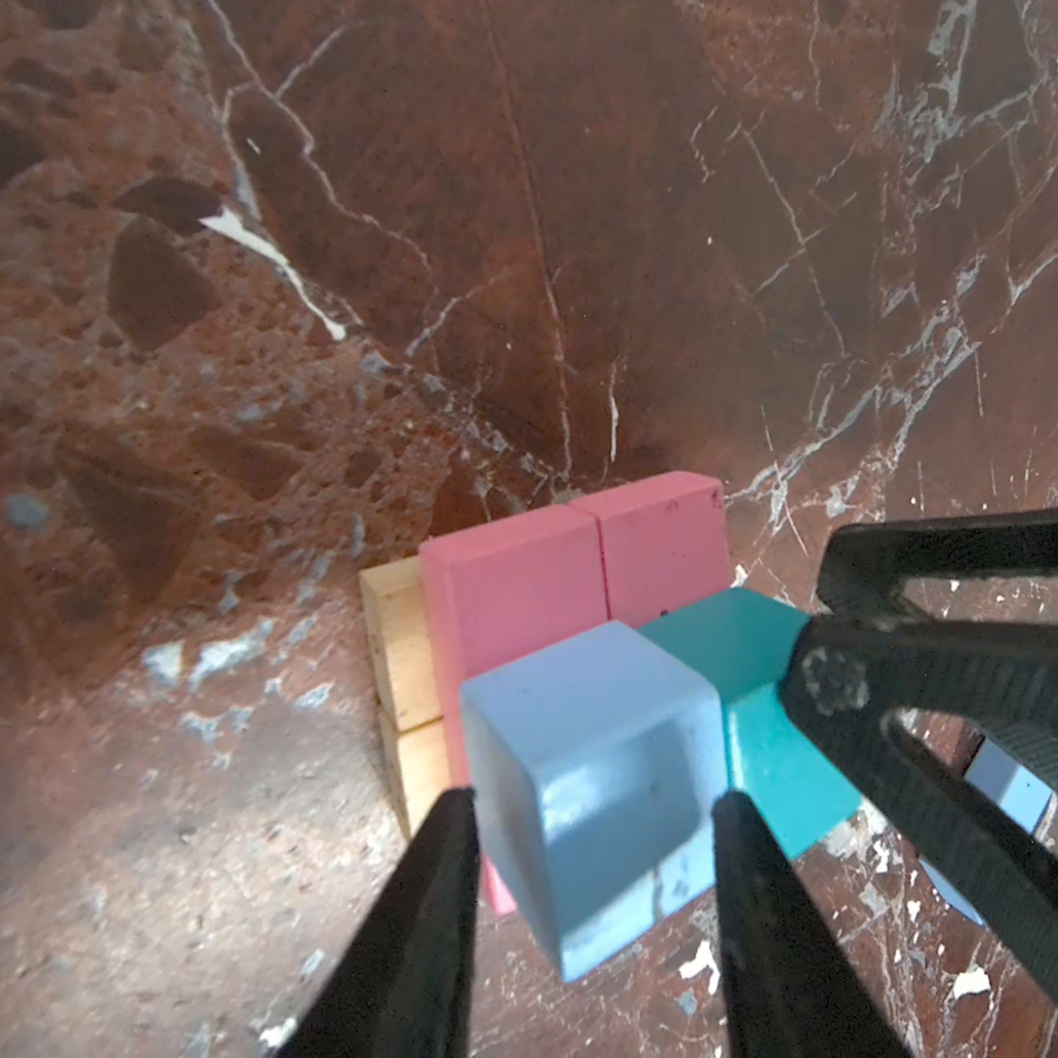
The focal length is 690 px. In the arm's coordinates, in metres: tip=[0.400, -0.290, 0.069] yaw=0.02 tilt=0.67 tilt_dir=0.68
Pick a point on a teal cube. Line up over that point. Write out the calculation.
Teal cube: pixel (735, 633)
Spot straight below the gripper: (599, 840)
Offset right in the picture ≈ 0.034 m
Offset up in the picture ≈ 0.017 m
Picture right, in the arm's axes = (cos(yaw), sin(yaw)) = (cos(0.02), sin(0.02)) = (1.000, 0.020)
Picture up, in the arm's axes = (-sin(yaw), cos(yaw)) = (-0.020, 1.000)
Move = offset right × picture right + offset up × picture up = 0.034 × (1.000, 0.020) + 0.017 × (-0.020, 1.000) = (0.034, 0.018) m
Target = tip + move = (0.400, -0.290) + (0.034, 0.018) = (0.434, -0.272) m
Length of the move = √(0.034² + 0.018²) = 0.038 m
Already lined up (within 0.02 m)? 0.038 ≥ 0.02, so no
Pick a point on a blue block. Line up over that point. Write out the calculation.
Blue block: pixel (592, 722)
Spot straight below the gripper: (599, 840)
Offset right in the picture ≈ -0.001 m
Offset up in the picture ≈ 0.015 m
Picture right, in the arm's axes = (cos(yaw), sin(yaw)) = (cos(0.02), sin(0.02)) = (1.000, 0.020)
Picture up, in the arm's axes = (-sin(yaw), cos(yaw)) = (-0.020, 1.000)
Move = offset right × picture right + offset up × picture up = -0.001 × (1.000, 0.020) + 0.015 × (-0.020, 1.000) = (-0.001, 0.015) m
Target = tip + move = (0.400, -0.290) + (-0.001, 0.015) = (0.399, -0.275) m
Length of the move = √((-0.001)² + 0.015²) = 0.015 m
Already lined up (within 0.02 m)? 0.015 < 0.02, so yes
